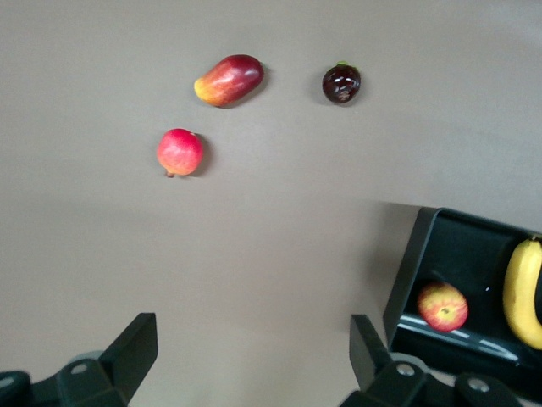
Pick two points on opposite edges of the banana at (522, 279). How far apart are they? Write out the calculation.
True size ≈ 16.4 cm
Edges: (522, 242), (522, 341)
Size in the image = 341 - 242 = 99 px
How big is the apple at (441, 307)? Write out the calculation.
True size ≈ 7.1 cm
Edges: (427, 322), (458, 290)
Size in the image = √((458 - 427)² + (322 - 290)²) = 45 px
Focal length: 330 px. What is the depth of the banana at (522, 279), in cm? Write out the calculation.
Distance = focal length · true size / size in the image = 330 · 16.4 / 99 = 54.7 cm
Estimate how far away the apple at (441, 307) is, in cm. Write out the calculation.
Distance = focal length · true size / size in the image = 330 · 7.1 / 45 = 52.1 cm
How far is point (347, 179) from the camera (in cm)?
57.6
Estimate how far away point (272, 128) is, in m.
0.585
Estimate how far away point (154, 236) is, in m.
0.644
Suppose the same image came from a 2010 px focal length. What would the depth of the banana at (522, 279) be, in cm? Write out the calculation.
Distance = focal length · true size / size in the image = 2010 · 16.4 / 99 = 333.0 cm
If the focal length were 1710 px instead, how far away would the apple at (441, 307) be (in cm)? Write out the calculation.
Distance = focal length · true size / size in the image = 1710 · 7.1 / 45 = 269.8 cm
